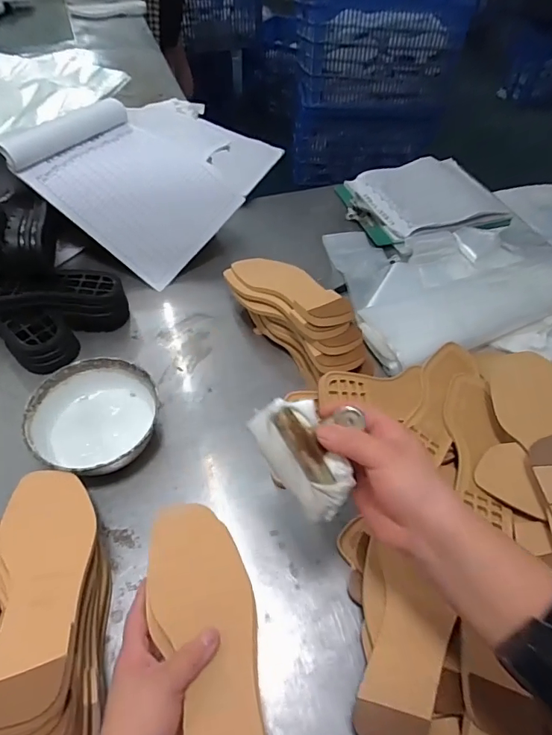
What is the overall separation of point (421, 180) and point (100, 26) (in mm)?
1064

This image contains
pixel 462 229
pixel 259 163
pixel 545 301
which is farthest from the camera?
pixel 259 163

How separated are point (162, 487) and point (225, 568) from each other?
0.166 meters

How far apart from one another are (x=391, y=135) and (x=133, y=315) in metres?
1.397

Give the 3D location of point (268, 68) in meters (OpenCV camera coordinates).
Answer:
(-0.032, -1.364, 2.082)

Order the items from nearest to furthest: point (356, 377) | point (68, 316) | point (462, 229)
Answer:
point (356, 377), point (68, 316), point (462, 229)

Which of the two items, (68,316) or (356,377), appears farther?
(68,316)

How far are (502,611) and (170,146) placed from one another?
2.405 feet

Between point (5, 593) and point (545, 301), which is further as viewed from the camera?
point (545, 301)

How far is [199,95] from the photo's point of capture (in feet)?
6.194

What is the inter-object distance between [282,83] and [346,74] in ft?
2.016

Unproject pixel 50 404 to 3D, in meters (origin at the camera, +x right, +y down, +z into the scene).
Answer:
(-0.276, 0.045, 0.559)

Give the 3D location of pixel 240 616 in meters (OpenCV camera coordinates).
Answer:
(-0.031, 0.216, 0.398)

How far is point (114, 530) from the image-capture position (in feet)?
1.707

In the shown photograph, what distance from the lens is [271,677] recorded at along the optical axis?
0.453 m

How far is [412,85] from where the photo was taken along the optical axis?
61.90 inches

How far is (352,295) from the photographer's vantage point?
2.413 ft

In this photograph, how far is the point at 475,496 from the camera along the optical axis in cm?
49.9

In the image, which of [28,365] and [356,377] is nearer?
[356,377]

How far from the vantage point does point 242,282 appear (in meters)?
0.669

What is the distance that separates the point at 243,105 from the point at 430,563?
6.916 ft

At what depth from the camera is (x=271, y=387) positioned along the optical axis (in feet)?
2.117

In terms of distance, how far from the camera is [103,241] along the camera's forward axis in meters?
0.713
